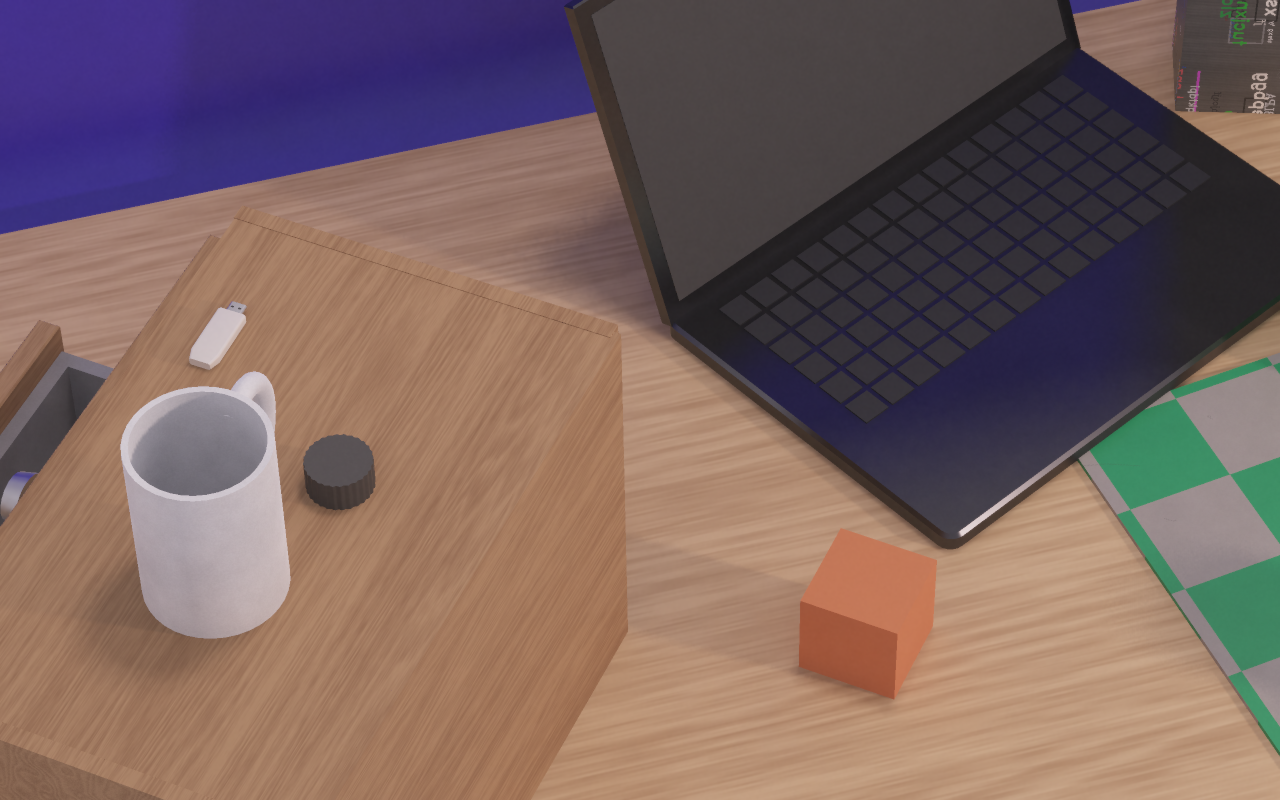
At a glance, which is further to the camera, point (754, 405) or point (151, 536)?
point (754, 405)

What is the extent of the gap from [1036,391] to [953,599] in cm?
13.9

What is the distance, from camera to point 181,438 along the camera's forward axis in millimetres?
1842

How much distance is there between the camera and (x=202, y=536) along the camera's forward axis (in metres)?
1.80

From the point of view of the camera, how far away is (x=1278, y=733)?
2075 mm

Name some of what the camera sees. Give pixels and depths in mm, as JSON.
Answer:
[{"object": "mug", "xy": [199, 535], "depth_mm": 1797}, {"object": "cube", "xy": [867, 613], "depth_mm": 2067}]

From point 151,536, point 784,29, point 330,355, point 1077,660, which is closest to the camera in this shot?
point 151,536

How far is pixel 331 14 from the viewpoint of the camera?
232.5cm

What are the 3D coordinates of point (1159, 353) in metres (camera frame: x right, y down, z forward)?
(0.272, -0.024, 2.234)

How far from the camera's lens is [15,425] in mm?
2111

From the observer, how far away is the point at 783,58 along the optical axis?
2.25 meters

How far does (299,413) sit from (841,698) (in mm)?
332

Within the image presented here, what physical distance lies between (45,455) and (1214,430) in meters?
0.60

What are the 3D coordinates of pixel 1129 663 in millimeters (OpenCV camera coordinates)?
(242, 130, 2109)

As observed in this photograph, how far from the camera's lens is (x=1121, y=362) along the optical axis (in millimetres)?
2230

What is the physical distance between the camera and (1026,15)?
7.742ft

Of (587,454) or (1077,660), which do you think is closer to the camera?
(587,454)

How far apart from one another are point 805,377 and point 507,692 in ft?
1.08
